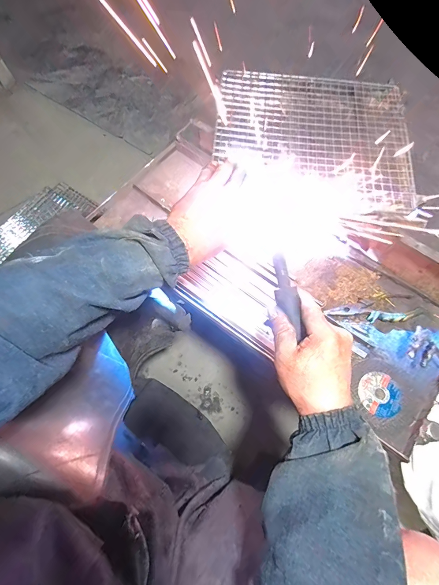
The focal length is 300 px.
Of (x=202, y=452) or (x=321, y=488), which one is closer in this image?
(x=321, y=488)

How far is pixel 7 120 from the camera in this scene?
1.233m

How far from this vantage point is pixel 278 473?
286 millimetres

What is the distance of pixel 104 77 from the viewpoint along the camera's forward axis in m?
1.278

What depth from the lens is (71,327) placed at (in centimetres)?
29.0

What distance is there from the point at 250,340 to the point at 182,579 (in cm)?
28.9

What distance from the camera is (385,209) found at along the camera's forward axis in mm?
420

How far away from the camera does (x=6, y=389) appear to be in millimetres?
250

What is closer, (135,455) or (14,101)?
(135,455)

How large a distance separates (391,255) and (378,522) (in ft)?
1.451

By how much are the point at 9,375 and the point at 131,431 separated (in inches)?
12.39

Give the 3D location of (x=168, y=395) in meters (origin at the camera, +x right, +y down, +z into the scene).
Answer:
(-0.094, 0.191, 0.559)

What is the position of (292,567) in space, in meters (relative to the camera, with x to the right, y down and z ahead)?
(0.059, 0.224, 0.246)

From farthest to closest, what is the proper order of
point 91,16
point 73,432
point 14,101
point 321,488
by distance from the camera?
point 91,16
point 14,101
point 73,432
point 321,488

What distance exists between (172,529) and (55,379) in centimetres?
25.5

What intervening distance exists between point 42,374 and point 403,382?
47.5 centimetres

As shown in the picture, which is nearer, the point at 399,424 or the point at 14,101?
the point at 399,424

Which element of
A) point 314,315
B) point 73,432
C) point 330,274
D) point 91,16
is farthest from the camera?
point 91,16

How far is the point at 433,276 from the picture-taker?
0.533 m

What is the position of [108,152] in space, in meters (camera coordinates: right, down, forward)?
(-0.433, -0.545, 1.179)

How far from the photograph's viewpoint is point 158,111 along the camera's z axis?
3.963 ft

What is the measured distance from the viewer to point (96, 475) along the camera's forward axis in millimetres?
382

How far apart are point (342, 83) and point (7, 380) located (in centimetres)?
61.5
